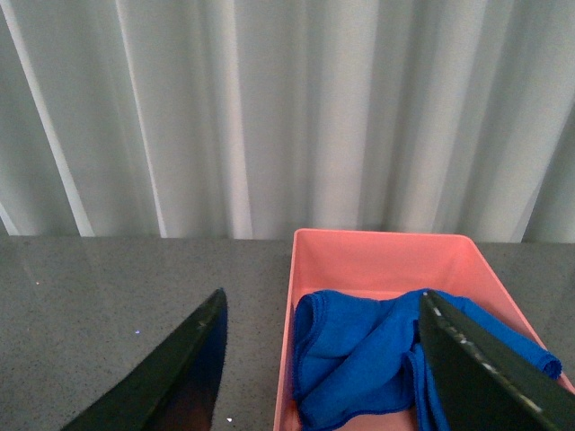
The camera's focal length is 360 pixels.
Along the gripper's forward direction, how far do the fingertips have left to the blue towel at [359, 355] (cm)? Digits only.
17.8

Can you tell me the distance from the gripper's fingers to the pink bin at [377, 252] (cm)? Digits only.
43.9

The blue towel at [359, 355], relative to the gripper: left side or right side?
right

